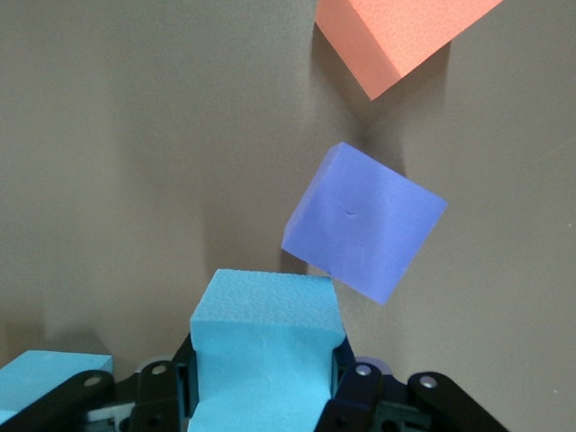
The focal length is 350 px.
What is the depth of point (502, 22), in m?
0.210
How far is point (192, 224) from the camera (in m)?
0.232
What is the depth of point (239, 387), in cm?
13.5
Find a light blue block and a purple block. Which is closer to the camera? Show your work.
Light blue block: at (266, 328), depth: about 13.1 cm
Purple block: at (361, 222), depth: about 17.0 cm
Depths: 13.1 < 17.0
Closer to the camera: light blue block
